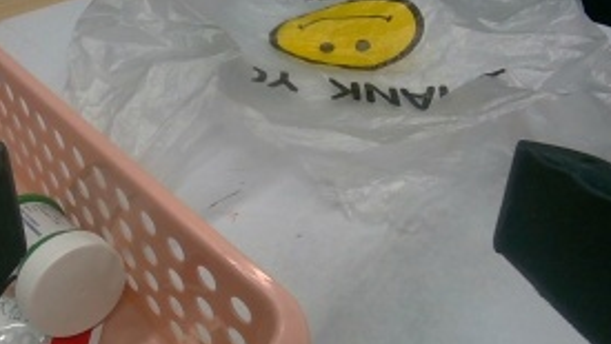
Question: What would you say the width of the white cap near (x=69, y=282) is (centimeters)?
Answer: I'd estimate 3.9 centimeters.

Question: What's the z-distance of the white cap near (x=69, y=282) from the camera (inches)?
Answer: 7.1 inches from the camera.

